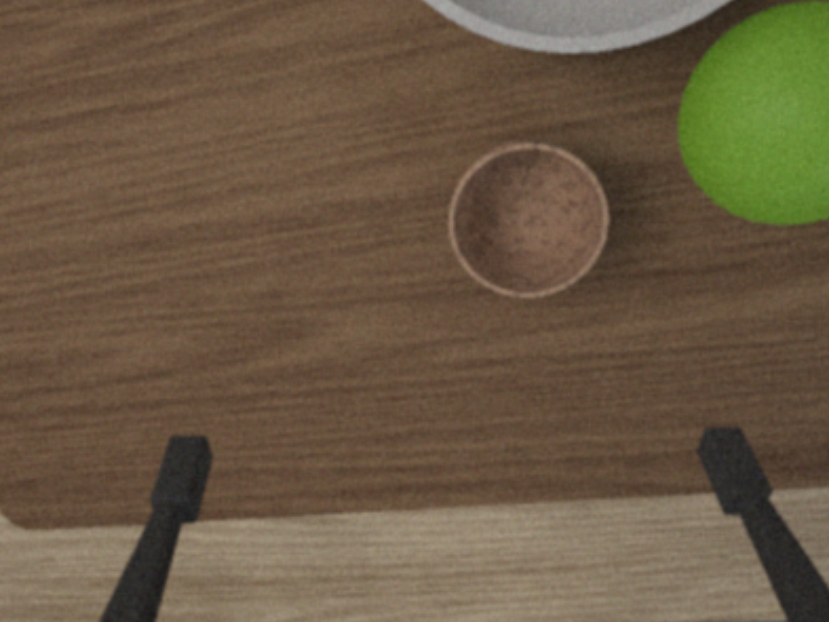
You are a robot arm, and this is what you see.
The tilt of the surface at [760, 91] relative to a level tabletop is 38 deg.
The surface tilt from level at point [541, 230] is 0 deg.
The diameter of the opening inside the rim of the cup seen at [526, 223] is 4 centimeters.
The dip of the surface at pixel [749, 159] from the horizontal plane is 37 deg.
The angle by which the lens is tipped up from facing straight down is 23 deg.
